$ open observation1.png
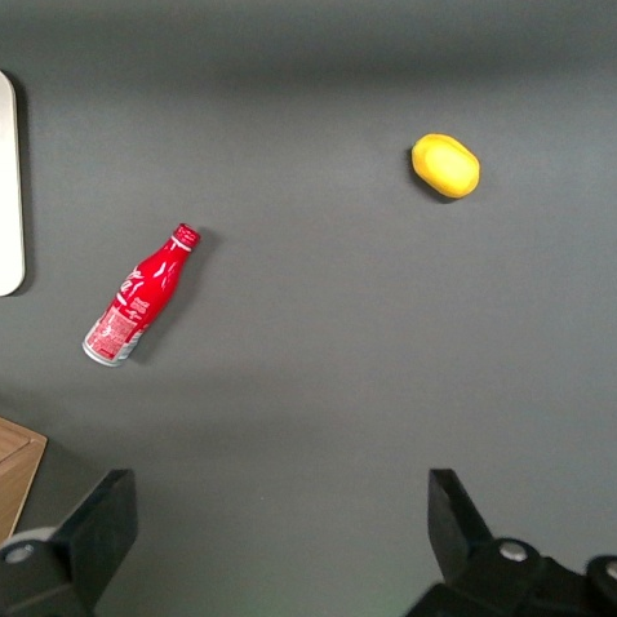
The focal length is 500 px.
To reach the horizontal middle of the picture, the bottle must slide right.
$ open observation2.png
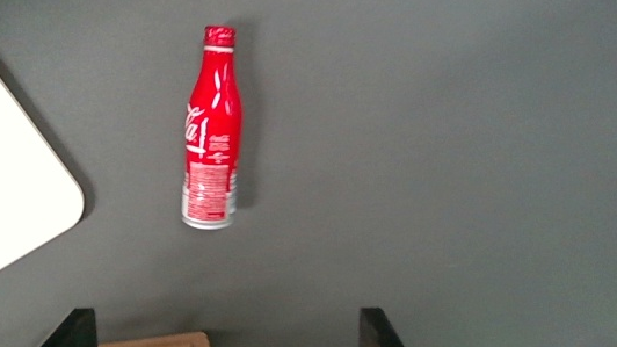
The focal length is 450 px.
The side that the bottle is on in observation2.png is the left.
